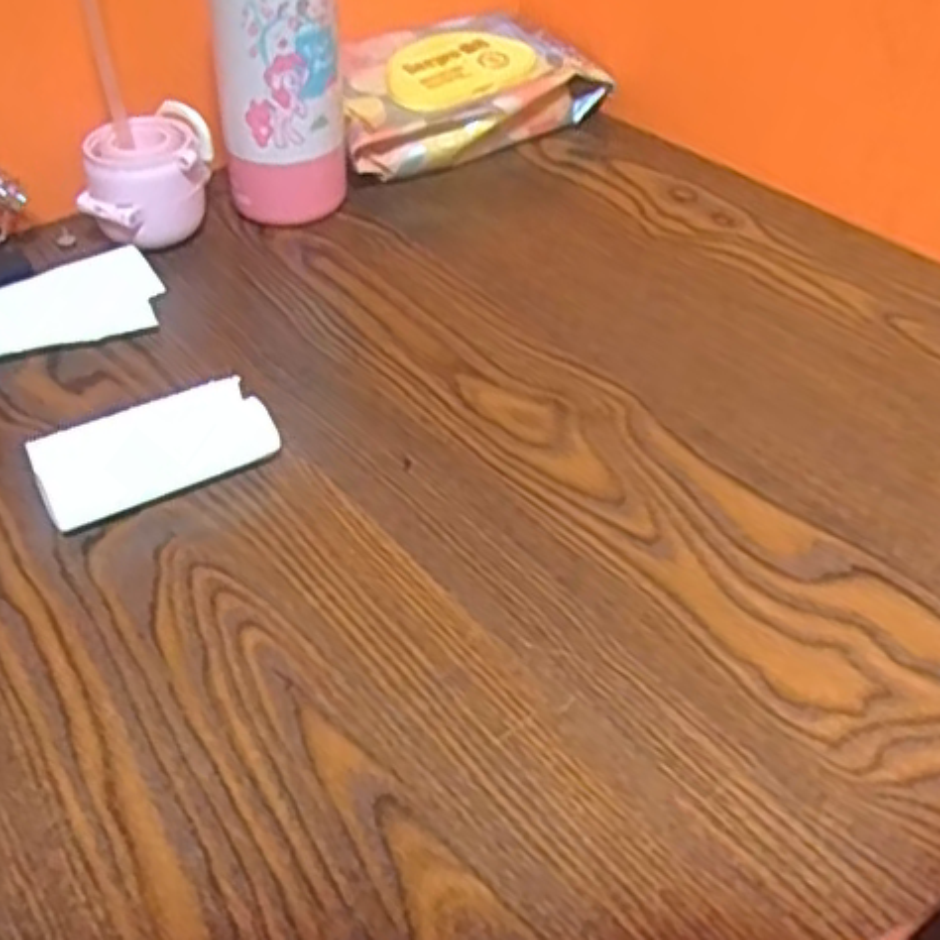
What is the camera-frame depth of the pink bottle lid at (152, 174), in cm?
65.4
